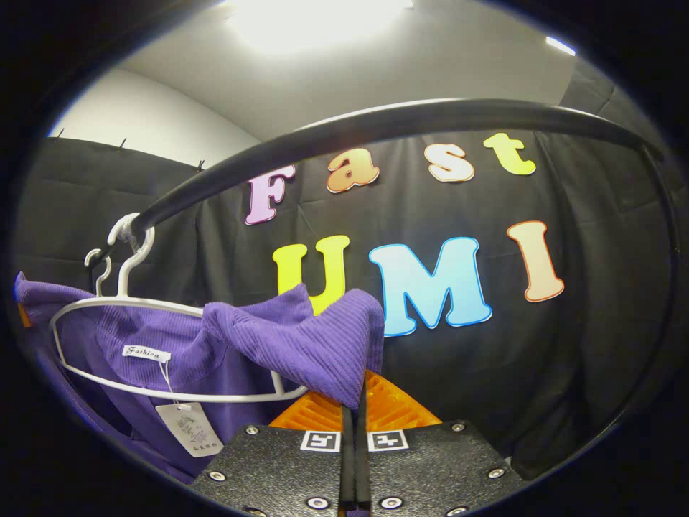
the rail at (352, 129) distance from lens: 8.1 cm
point (502, 358) distance from lens: 51.4 cm
point (448, 407) distance from lens: 51.4 cm
point (330, 237) distance from lens: 84.4 cm
point (408, 245) distance from lens: 72.1 cm
